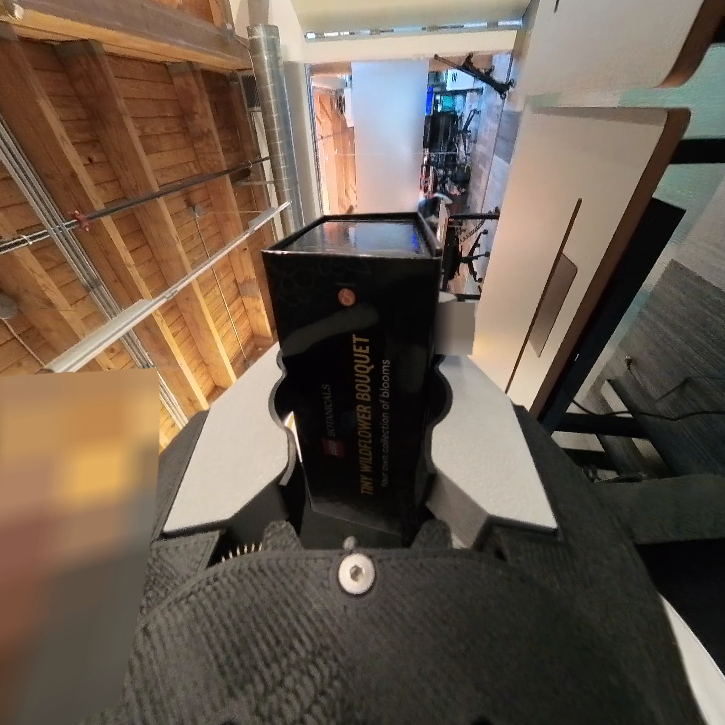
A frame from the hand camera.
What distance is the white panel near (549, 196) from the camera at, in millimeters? About 820 millimeters from the camera.
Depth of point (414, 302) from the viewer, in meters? Point (414, 302) sits about 0.091 meters away.
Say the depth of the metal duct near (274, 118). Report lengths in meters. The camera is 3.373 meters from the metal duct near (274, 118).
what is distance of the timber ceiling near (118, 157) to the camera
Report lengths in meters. Estimated at 2.402 meters.
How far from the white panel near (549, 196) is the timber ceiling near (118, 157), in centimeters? I get 313.2 centimeters.
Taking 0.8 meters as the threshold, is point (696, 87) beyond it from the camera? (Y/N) Y
